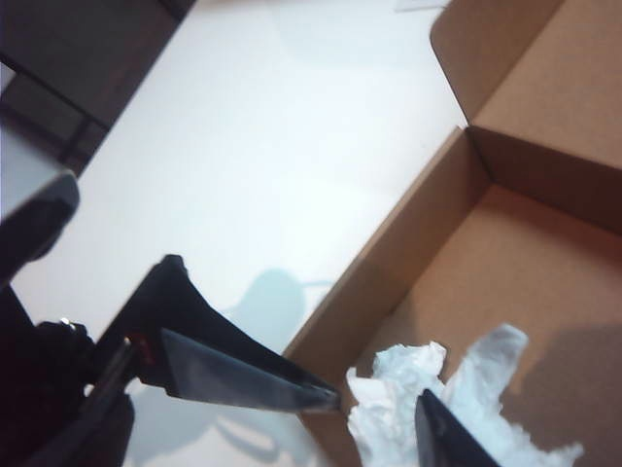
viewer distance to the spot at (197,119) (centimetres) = 60.6
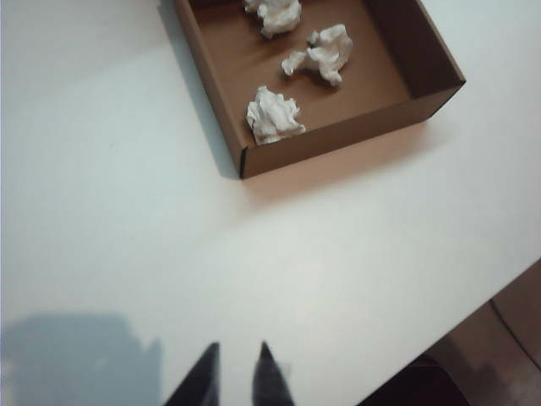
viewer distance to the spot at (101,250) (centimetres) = 30.9
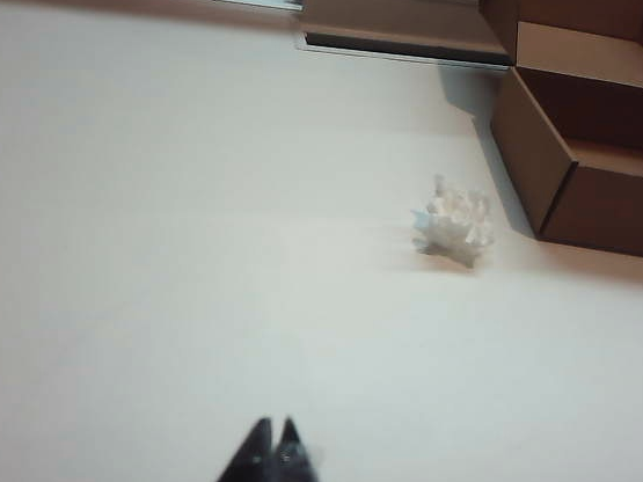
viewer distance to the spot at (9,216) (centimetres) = 31.4
